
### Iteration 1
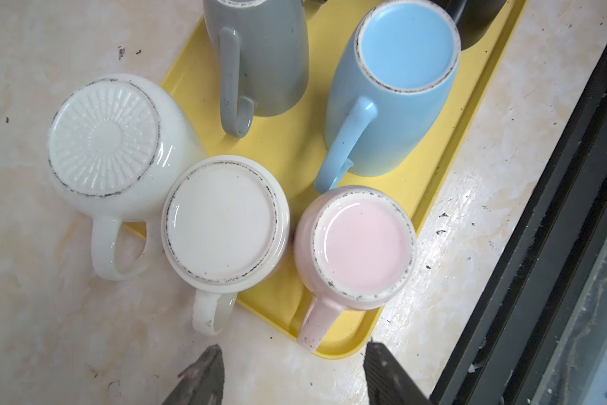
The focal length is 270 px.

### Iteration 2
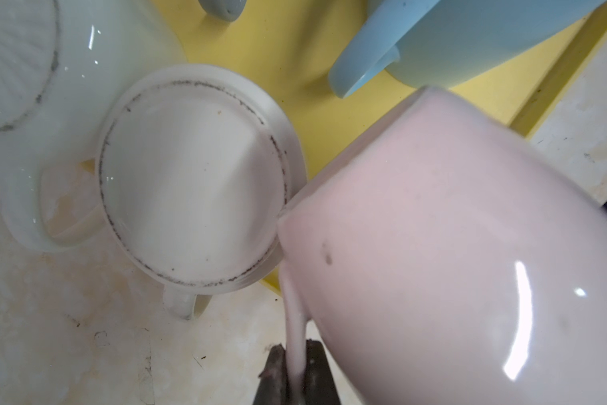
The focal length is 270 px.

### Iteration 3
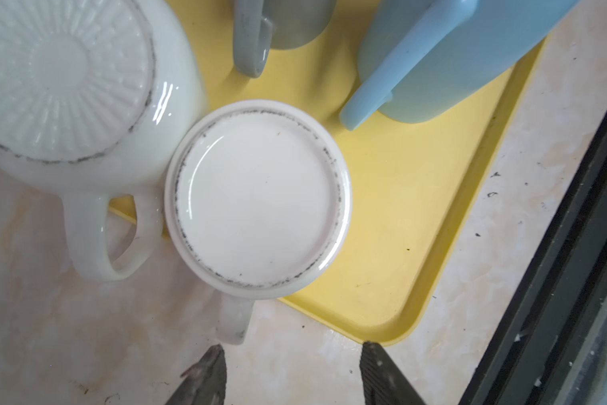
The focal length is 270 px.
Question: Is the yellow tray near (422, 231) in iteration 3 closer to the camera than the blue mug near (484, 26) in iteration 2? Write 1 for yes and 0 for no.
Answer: 0

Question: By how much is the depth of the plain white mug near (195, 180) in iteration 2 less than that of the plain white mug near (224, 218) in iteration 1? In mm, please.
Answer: 68

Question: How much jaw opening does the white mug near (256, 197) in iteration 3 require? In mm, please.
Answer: 81

